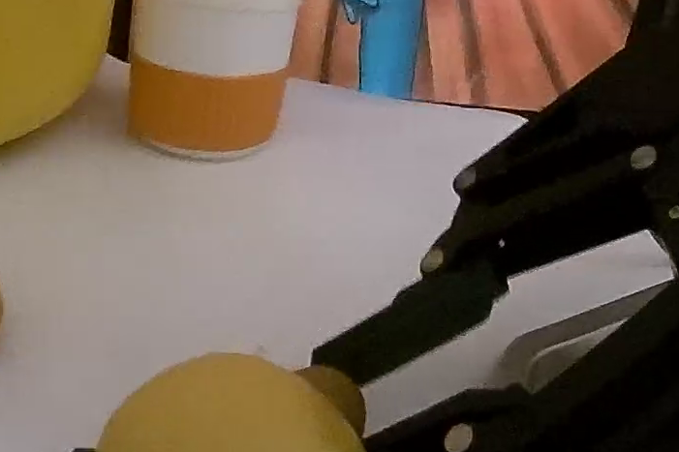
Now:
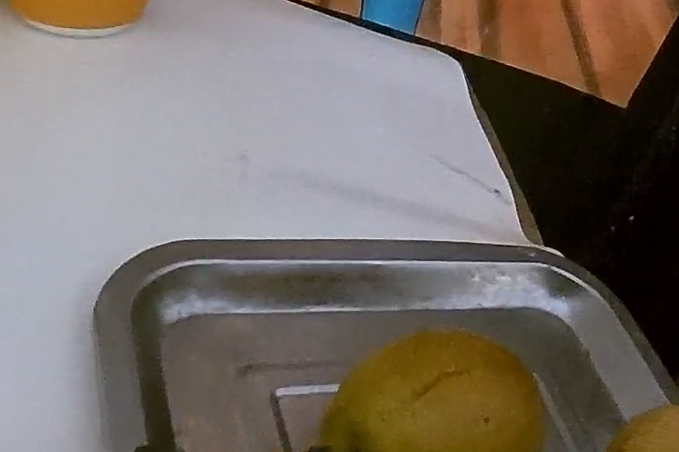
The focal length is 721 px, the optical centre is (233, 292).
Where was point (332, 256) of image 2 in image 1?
[613, 316]
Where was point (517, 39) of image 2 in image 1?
[502, 81]
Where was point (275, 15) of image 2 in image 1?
[363, 104]
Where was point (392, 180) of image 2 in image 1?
hidden
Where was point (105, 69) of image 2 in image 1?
[282, 186]
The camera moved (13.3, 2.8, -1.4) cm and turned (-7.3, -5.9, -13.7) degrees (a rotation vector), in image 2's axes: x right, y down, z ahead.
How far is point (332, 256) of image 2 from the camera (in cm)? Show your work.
In image 1: (613, 316)
Lens distortion: too large to triangulate
Depth by eye ≈ 24.6 cm
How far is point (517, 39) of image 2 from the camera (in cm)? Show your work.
In image 1: (502, 81)
Lens distortion: too large to triangulate
Depth by eye ≈ 69.9 cm
